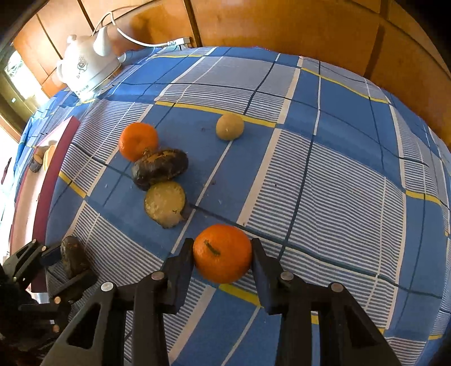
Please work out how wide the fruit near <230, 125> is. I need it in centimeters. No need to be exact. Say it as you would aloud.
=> Three centimetres
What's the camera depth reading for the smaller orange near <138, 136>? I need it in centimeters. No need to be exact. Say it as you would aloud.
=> Fourteen centimetres
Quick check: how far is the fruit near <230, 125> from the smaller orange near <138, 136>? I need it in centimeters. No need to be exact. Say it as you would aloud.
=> Nine centimetres
